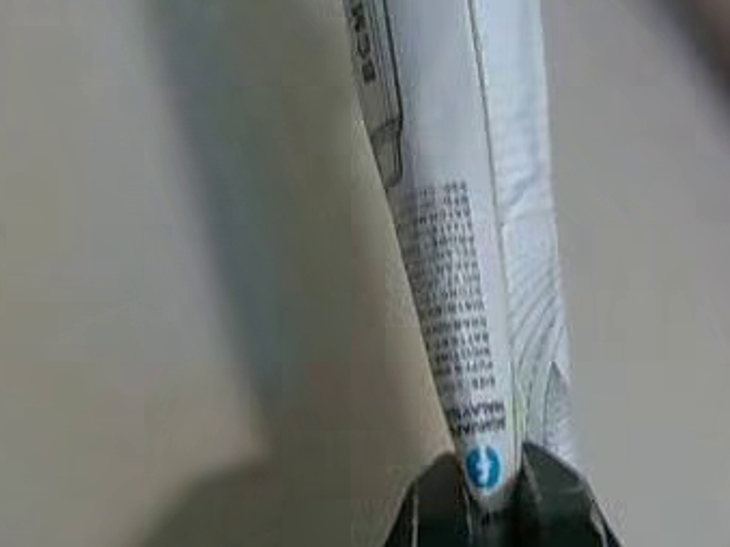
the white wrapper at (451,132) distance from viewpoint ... 4 in
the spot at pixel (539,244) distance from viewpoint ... 4 in
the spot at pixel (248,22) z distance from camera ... 6 in
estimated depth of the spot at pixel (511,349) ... 4 in
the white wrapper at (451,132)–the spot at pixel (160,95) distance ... 2 in
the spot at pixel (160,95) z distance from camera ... 5 in
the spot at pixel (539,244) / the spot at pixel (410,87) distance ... 1 in
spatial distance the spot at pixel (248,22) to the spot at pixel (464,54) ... 2 in
